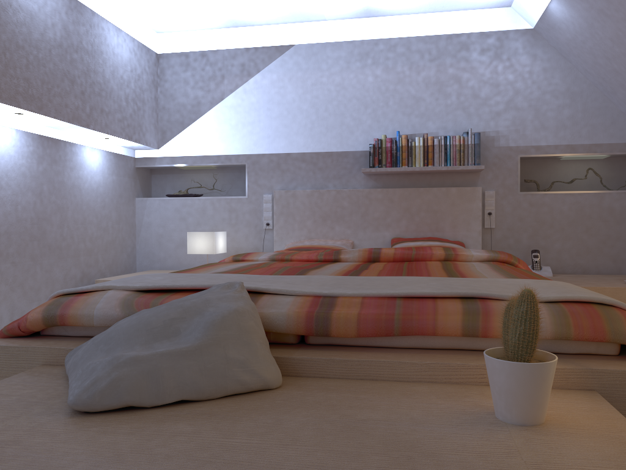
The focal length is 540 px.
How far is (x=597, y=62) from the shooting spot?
3.79 meters

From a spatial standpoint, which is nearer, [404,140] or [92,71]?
[92,71]

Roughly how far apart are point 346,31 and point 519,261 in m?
2.36

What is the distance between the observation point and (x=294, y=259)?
11.1ft

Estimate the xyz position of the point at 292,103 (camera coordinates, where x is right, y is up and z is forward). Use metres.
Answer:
(-0.17, 1.09, 4.51)

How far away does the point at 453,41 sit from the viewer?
168 inches

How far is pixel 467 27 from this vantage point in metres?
4.25

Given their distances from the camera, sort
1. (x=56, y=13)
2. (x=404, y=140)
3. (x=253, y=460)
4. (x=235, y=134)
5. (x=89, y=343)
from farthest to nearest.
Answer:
(x=235, y=134)
(x=404, y=140)
(x=56, y=13)
(x=89, y=343)
(x=253, y=460)

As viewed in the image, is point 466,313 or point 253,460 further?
point 466,313

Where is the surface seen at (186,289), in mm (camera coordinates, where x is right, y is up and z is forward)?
(-410, -175, 1751)

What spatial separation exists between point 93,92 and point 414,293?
3.08 m

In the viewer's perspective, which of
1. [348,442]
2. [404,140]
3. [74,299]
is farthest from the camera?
[404,140]

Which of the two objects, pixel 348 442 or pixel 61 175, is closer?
pixel 348 442

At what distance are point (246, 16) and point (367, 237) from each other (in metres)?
2.02

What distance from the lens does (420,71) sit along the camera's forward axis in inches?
170

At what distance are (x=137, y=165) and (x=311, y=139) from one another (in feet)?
5.14

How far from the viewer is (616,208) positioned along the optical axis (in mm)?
4080

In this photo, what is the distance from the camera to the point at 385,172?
4.28 m

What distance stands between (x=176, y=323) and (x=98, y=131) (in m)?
2.89

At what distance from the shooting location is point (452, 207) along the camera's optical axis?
4.20 metres

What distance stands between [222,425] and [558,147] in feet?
12.6

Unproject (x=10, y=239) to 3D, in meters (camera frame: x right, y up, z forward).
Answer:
(-1.84, -0.03, 3.30)

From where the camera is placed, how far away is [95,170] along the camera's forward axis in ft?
13.7
